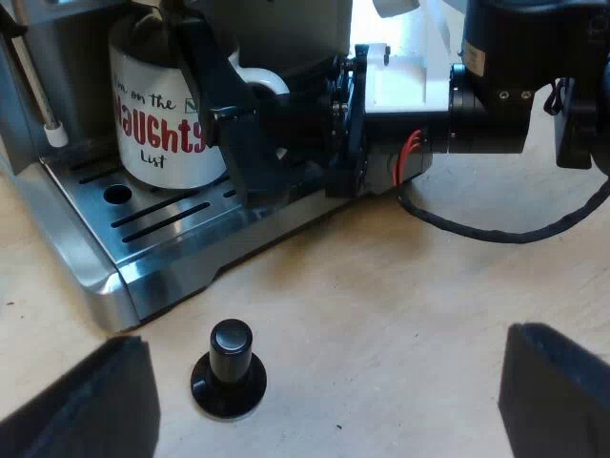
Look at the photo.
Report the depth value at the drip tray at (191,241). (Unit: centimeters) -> roughly 39.5 cm
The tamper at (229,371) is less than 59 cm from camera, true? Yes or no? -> yes
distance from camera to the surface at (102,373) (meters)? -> roughly 0.097 m
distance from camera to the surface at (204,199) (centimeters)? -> roughly 41.6 cm
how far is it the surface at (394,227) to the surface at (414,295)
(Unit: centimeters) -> roughly 7.0 cm
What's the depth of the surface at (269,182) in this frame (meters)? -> roughly 0.246 m
